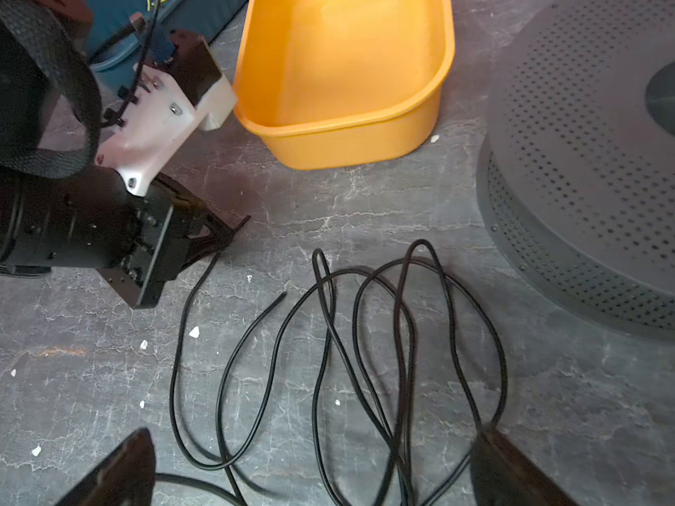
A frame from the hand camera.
Question: Please say whether the empty yellow tub at (344, 50) lies to the right of the robot's hand. Answer in JSON.
Answer: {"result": true}

Question: what's the in-plane offset to the dark grey perforated spool at (628, 160) from the tool tip's line
I need it in mm. Answer in JSON. Use signs: + is left and down.
Answer: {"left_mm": -157, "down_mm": -46}

Question: 530 mm forward along the gripper axis — would that still leave it short of the empty yellow tub at (344, 50)? Answer in JSON.
Answer: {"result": false}

Question: What's the range from the camera to the dark grey perforated spool at (628, 160) in mm? Answer in JSON.
Answer: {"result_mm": 171}

